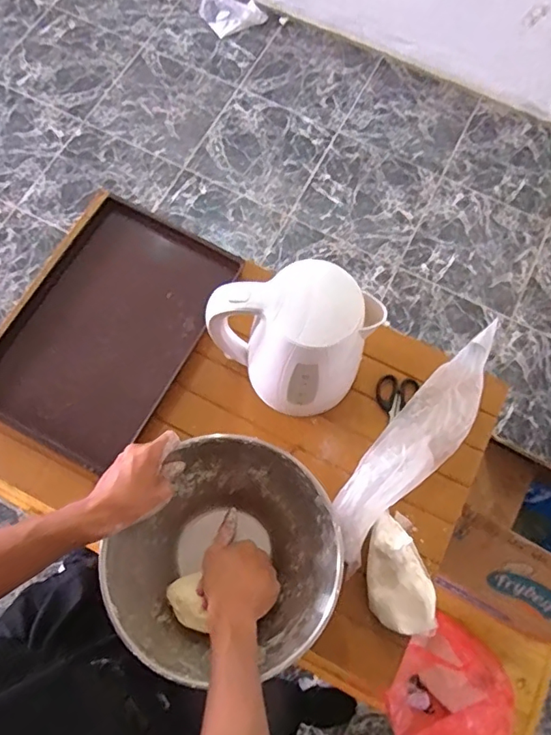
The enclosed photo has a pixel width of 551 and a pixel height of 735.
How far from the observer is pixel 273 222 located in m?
1.71

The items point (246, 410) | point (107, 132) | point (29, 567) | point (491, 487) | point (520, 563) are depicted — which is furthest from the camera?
point (107, 132)

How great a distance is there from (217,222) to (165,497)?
127.2 centimetres

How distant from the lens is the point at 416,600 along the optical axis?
0.60 meters

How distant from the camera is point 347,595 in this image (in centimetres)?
64.2

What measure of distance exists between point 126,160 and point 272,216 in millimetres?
524

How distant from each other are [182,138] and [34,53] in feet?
2.11

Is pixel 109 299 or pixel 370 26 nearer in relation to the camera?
pixel 109 299

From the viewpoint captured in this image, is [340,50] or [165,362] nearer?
[165,362]

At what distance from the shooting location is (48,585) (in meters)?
0.64

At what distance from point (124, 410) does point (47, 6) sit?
1.95 meters

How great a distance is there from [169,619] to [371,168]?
157.2 centimetres

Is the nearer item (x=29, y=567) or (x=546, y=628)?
(x=29, y=567)

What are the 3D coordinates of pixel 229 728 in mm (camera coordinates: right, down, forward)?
(-39, 310, 431)

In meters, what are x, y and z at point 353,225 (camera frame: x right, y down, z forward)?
(0.250, -0.456, 1.703)

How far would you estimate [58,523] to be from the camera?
0.50m

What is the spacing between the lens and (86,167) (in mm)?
1737

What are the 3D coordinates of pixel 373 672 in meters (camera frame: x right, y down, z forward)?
(0.119, 0.369, 0.613)

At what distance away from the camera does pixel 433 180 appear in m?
1.77

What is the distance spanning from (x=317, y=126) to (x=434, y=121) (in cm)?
40.6

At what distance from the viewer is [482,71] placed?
181.0cm

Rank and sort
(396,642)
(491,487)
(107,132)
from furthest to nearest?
(107,132) → (491,487) → (396,642)

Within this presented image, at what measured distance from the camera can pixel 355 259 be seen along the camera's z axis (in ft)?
5.45
